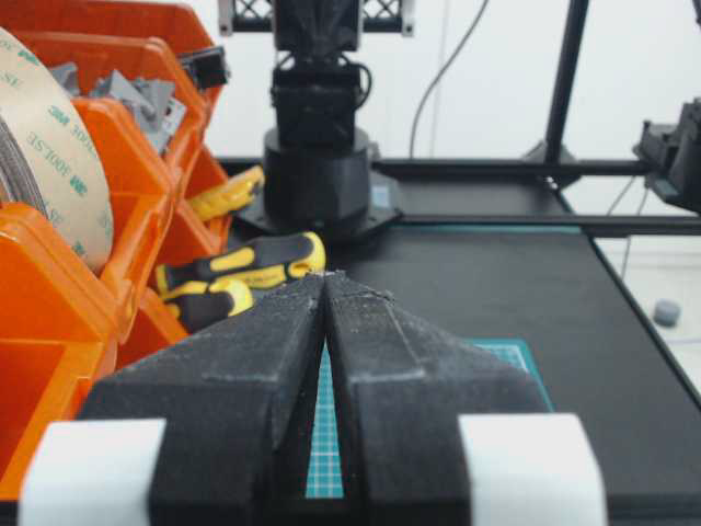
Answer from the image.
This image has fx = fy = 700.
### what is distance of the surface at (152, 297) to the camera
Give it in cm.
35.1cm.

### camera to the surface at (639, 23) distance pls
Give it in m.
1.892m.

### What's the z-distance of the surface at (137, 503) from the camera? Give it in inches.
2.4in.

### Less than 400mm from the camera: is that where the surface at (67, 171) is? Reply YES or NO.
YES.

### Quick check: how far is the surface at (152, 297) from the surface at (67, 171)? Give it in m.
0.137m.

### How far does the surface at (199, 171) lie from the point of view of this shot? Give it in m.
0.516m.

